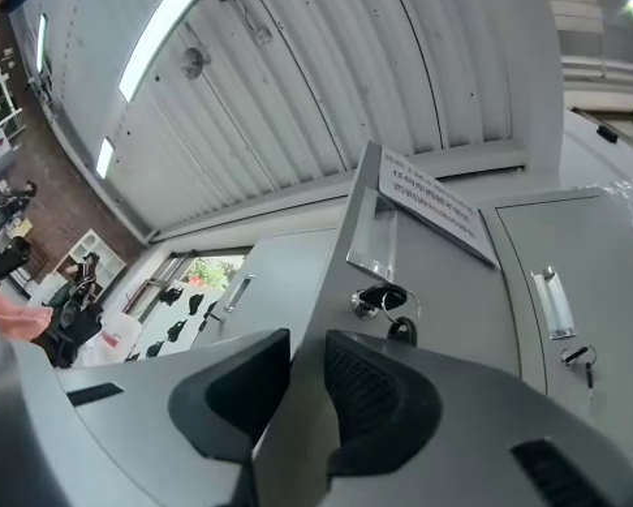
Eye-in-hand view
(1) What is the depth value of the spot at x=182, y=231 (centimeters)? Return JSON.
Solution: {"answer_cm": 263.9}
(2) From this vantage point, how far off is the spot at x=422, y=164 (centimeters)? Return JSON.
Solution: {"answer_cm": 109.6}
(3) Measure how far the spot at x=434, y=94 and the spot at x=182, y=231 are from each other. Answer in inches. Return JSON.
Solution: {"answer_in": 131.9}
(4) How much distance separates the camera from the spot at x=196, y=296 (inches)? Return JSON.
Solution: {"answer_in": 75.9}
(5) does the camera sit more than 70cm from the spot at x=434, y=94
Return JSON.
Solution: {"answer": true}
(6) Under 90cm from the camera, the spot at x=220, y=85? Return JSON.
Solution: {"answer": false}
